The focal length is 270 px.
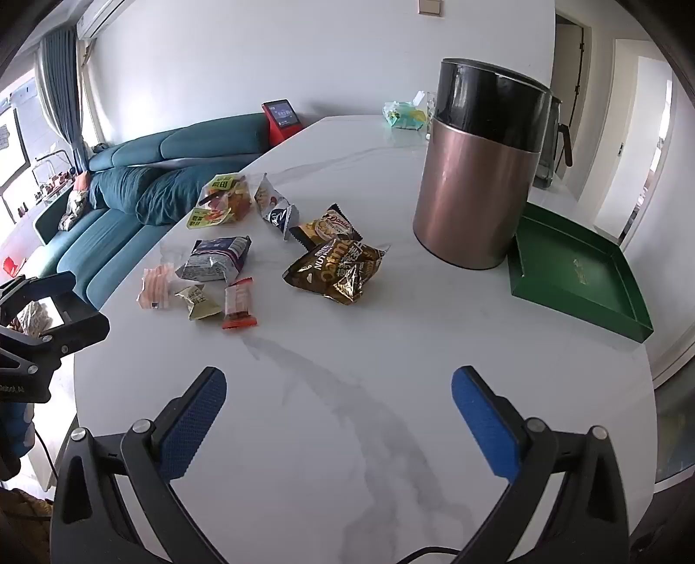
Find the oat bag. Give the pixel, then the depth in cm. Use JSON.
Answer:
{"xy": [341, 269], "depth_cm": 26.3}

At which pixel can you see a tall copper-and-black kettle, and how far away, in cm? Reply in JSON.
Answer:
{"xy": [478, 174], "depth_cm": 22.5}

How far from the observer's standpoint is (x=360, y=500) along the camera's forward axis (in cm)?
15.5

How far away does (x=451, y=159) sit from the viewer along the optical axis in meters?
0.23

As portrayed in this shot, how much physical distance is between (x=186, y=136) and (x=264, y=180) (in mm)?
1073

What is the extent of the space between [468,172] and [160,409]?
1.270 ft

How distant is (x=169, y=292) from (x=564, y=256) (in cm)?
59.4

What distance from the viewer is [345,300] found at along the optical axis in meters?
0.26

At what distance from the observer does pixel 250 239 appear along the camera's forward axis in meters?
0.35

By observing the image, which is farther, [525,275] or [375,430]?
[525,275]

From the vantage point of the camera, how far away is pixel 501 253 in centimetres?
29.1

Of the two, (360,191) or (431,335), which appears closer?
(431,335)

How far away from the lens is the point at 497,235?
27.0 cm

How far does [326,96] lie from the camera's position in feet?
3.00

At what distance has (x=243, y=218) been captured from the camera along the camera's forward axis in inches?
15.34

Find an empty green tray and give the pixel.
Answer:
(574, 271)

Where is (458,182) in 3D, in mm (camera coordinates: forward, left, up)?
(245, -124, 113)

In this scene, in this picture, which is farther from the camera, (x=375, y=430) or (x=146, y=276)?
(x=146, y=276)

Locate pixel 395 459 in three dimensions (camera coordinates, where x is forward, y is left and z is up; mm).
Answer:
(175, -43, -133)

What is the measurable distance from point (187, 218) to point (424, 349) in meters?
0.43
